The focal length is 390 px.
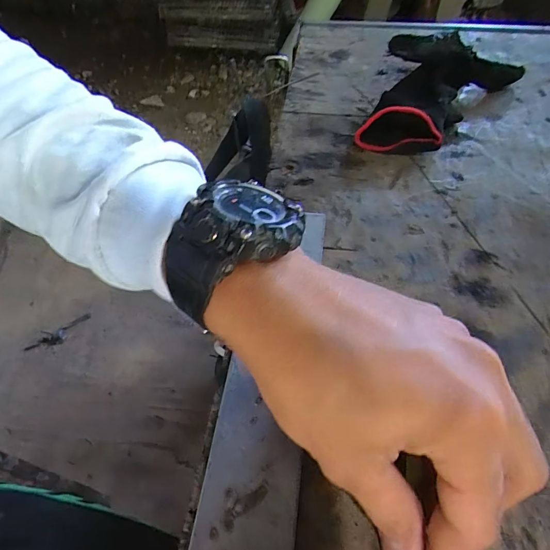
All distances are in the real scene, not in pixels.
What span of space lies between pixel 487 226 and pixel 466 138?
11.5 centimetres

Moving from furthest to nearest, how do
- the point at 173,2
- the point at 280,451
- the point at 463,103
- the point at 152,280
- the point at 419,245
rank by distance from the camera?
the point at 173,2, the point at 463,103, the point at 419,245, the point at 280,451, the point at 152,280

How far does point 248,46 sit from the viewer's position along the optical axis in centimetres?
217.5

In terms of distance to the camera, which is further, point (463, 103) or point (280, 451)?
point (463, 103)

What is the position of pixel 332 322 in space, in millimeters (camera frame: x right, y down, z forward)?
(20, 16, 135)

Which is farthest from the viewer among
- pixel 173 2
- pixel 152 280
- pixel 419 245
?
pixel 173 2

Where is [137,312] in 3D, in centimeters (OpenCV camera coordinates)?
(-42.0, 11.6, 118.4)

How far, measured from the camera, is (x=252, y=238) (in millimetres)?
137

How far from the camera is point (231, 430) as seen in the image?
0.20 m

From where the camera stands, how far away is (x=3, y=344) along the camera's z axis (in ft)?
3.52

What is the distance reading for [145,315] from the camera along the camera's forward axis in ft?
3.86

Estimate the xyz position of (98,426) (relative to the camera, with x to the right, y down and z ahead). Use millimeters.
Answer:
(-437, 376, 962)

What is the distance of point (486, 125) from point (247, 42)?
2148mm

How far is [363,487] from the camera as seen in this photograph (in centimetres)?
14.6

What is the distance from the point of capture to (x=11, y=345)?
1.07 m

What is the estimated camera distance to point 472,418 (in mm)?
120

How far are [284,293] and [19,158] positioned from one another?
136 millimetres

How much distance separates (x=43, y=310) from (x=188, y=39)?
174.1 centimetres

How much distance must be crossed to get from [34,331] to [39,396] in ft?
0.64

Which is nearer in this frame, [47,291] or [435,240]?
[435,240]

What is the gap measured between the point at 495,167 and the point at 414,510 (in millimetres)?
291

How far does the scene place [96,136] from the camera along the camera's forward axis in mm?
174

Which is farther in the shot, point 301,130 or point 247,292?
point 301,130
